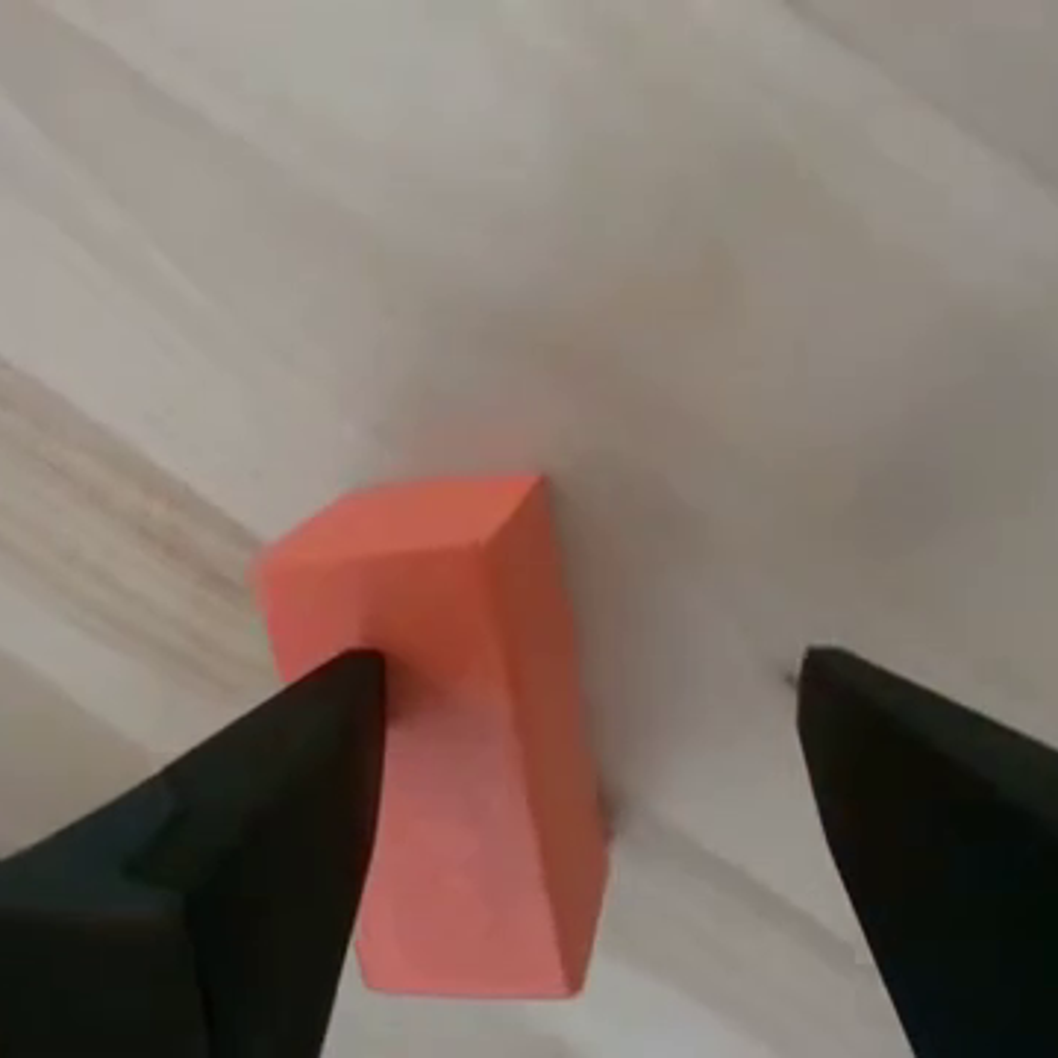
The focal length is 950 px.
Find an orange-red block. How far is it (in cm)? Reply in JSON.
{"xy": [412, 574], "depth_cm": 10.2}
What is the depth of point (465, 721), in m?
0.106
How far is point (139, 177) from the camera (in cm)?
12.3
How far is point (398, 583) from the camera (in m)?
0.103
